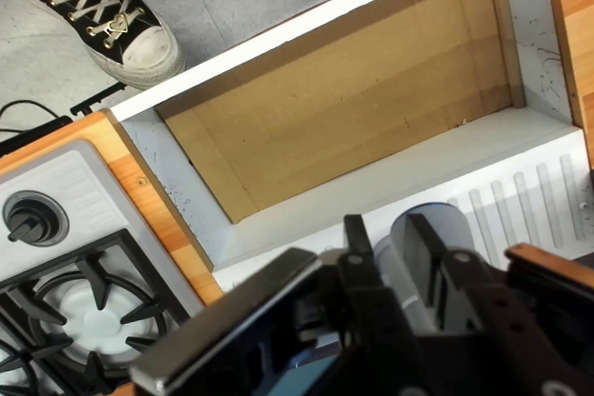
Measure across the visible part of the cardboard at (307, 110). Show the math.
True span ≈ 31.7 cm
Opposite edges: (191, 160), (497, 29)
Span in the image = sqrt((497 - 191)^2 + (160 - 29)^2) = 333 px
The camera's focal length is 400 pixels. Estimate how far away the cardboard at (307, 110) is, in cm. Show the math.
Distance = focal length * true span / span in the image = 400 * 31.7 / 333 = 38.1 cm
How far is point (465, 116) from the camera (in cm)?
41.3
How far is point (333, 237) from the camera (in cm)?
35.1
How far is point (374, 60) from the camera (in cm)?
38.0
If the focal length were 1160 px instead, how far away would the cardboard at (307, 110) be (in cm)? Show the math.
Distance = focal length * true span / span in the image = 1160 * 31.7 / 333 = 110.4 cm
